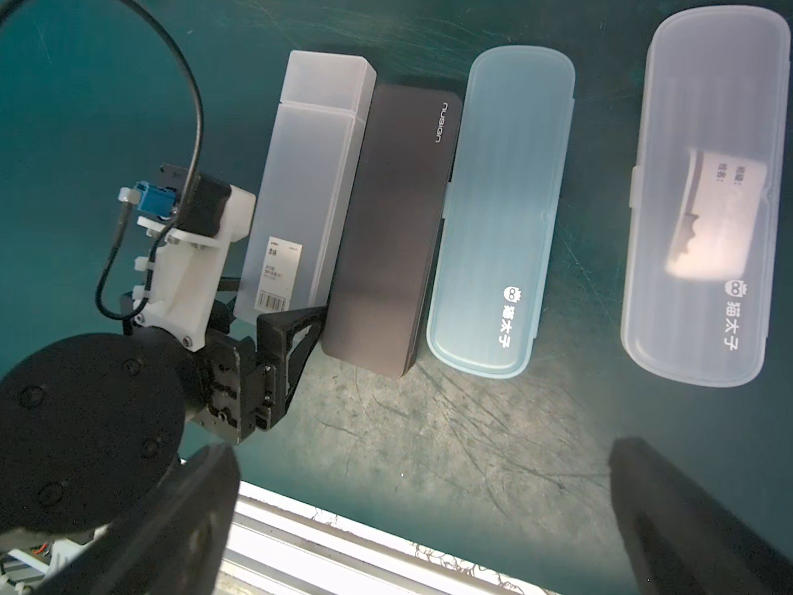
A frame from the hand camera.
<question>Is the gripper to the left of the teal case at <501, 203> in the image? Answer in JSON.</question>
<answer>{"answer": true}</answer>
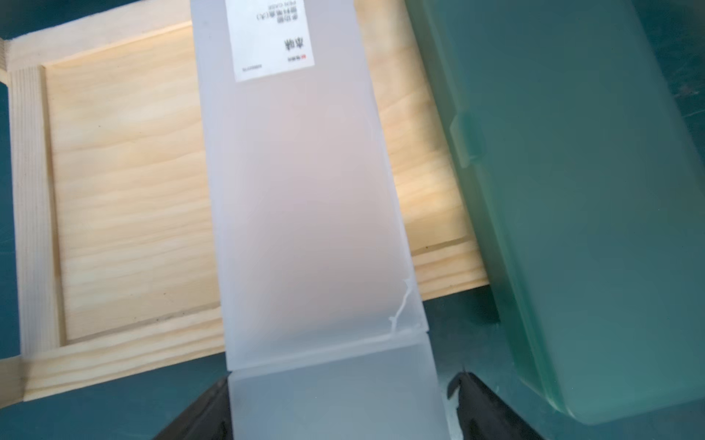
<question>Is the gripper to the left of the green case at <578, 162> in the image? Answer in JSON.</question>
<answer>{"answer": true}</answer>
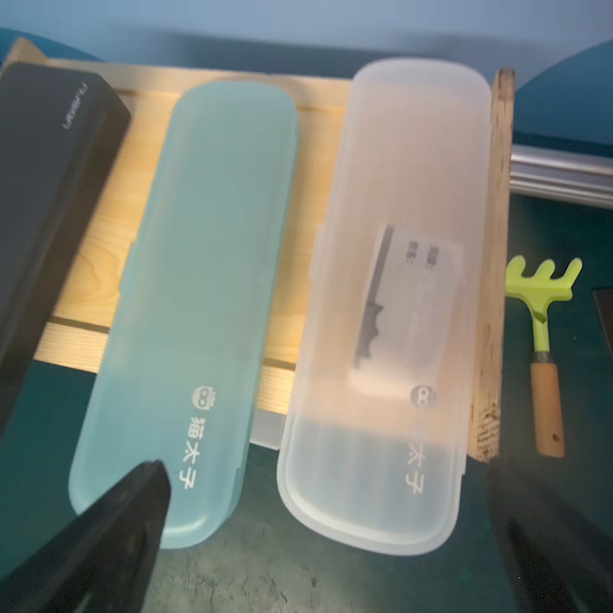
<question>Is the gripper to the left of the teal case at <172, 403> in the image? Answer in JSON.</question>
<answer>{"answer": false}</answer>
